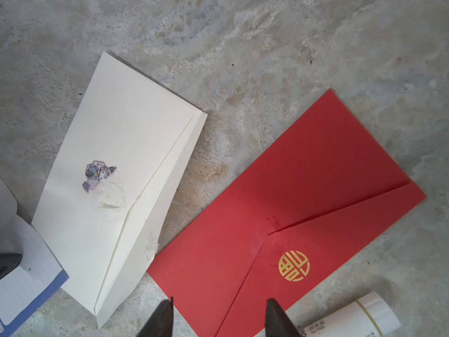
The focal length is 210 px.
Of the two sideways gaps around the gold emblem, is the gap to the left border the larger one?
Yes.
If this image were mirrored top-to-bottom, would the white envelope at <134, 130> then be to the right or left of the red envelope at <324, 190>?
Left.
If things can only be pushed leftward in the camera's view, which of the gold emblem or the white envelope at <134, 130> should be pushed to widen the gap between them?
The white envelope.
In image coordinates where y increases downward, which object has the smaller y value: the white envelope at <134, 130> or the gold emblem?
The white envelope.
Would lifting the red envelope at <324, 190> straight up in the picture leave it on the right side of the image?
Yes.
